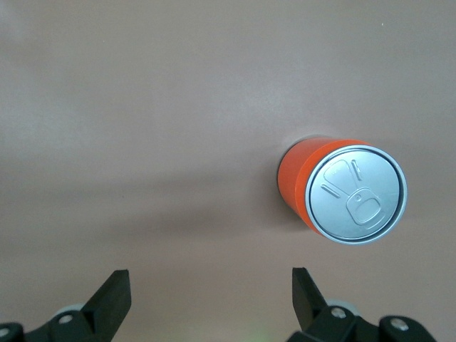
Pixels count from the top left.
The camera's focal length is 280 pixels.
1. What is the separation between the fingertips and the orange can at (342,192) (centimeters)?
33.4
